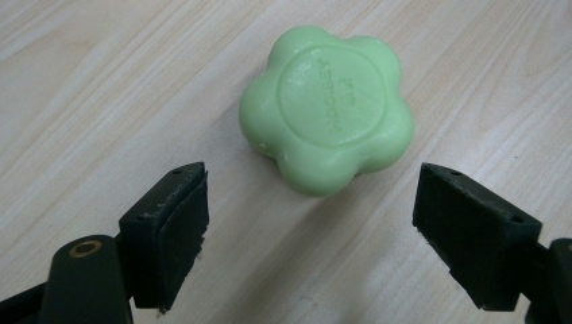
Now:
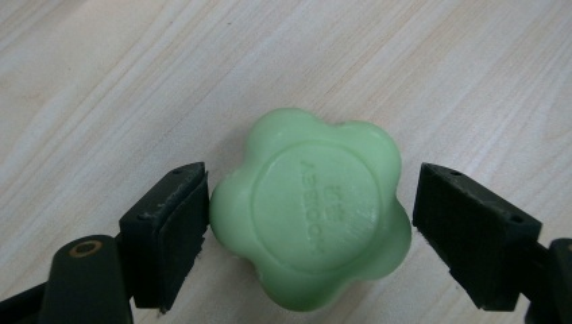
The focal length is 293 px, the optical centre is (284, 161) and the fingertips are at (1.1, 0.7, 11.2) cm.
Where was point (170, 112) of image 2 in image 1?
[199, 55]
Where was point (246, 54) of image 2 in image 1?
[265, 9]
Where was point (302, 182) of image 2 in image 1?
[320, 75]
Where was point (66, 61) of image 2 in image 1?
[112, 15]
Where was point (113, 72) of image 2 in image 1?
[152, 23]
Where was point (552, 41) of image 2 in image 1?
out of view
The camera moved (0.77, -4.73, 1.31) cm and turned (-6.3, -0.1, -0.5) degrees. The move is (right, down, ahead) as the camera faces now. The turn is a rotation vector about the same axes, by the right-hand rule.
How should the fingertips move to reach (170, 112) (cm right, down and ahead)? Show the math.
Match in image 1: (199, 55)
Lens distortion: small
Without the rotation = (199, 55) rotated by (6.3, 0.1, 0.5) degrees = (197, 16)
Shift in y = 16 − 112 = -96 px
Pixels from centre = 16 − 161 = -145 px
Depth = (focal length × move down − pixels from centre × move ahead) / shift = (293 × (-4.73) − (-145) × 1.31) / (-96) = (-1385.89 − (-189.95)) / (-96) = -1195.94 / (-96) = 12.5 cm
Right of the camera = (x − centre x) × depth / focal length = (170 − 284) × 12.5 / 293 = -4.9 cm
Down from the camera = (y − centre y) × depth / focal length = (112 − 161) × 12.5 / 293 = -2.1 cm
From the fingertips = (right, down, depth) − fingertips = (-4.9, -2.1, 12.5) − (1.1, 0.7, 11.2) = (-6.0, -2.8, 1.3) cm
Between the fingers? no
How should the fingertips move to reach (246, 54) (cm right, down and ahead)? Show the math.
Match in image 1: (265, 9)
Lens distortion: small
Without the rotation = (265, 9) rotated by (6.3, 0.1, 0.5) degrees = (266, -35)
Shift in y = -35 − 54 = -89 px
Pixels from centre = -35 − 161 = -196 px
Depth = (focal length × move down − pixels from centre × move ahead) / shift = (293 × (-4.73) − (-196) × 1.31) / (-89) = (-1385.89 − (-256.76)) / (-89) = -1129.13 / (-89) = 12.7 cm
Right of the camera = (x − centre x) × depth / focal length = (246 − 284) × 12.7 / 293 = -1.6 cm
Down from the camera = (y − centre y) × depth / focal length = (54 − 161) × 12.7 / 293 = -4.6 cm
From the fingertips = (right, down, depth) − fingertips = (-1.6, -4.6, 12.7) − (1.1, 0.7, 11.2) = (-2.7, -5.3, 1.5) cm
Between the fingers? no
